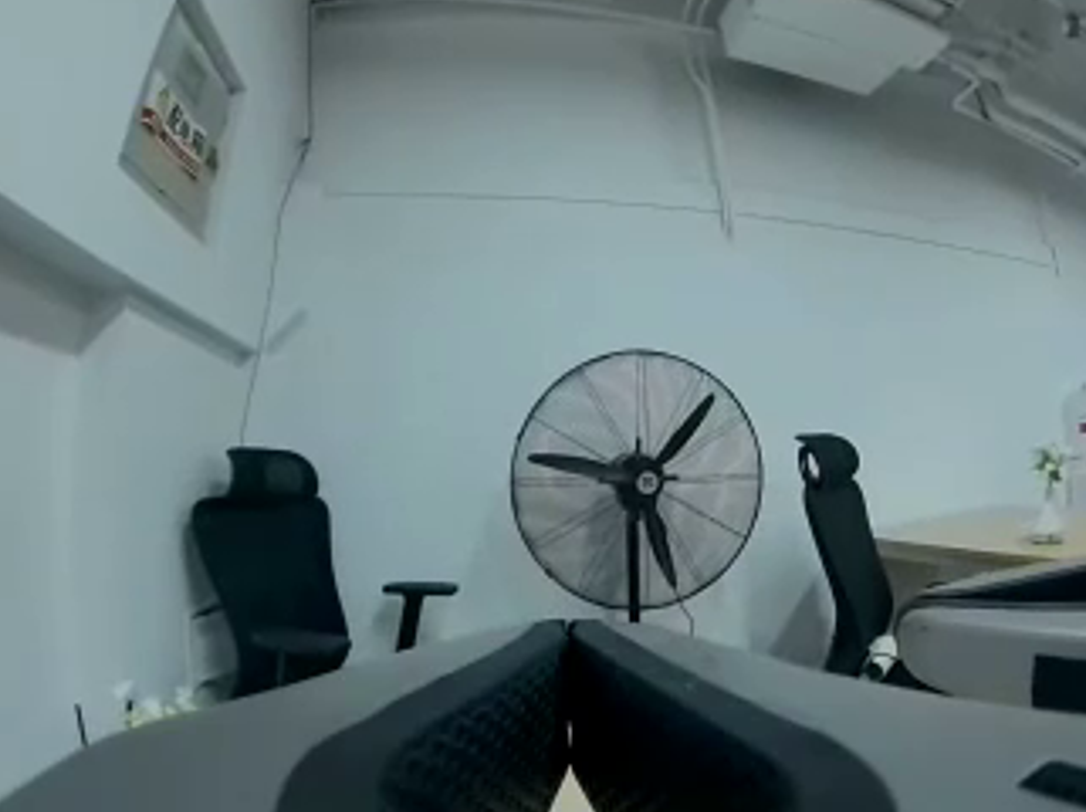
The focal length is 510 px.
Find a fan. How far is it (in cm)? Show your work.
Pixel: (634, 475)
Opposite edges: (547, 570), (726, 391)
Size in the image = sqrt((726 - 547)^2 + (570 - 391)^2) = 253 px
True size ≈ 78.7 cm
Depth = focal length * true size / size in the image = 510 * 78.7 / 253 = 158.6 cm
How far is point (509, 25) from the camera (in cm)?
208.5
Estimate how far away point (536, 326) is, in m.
1.90
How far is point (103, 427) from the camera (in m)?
0.91
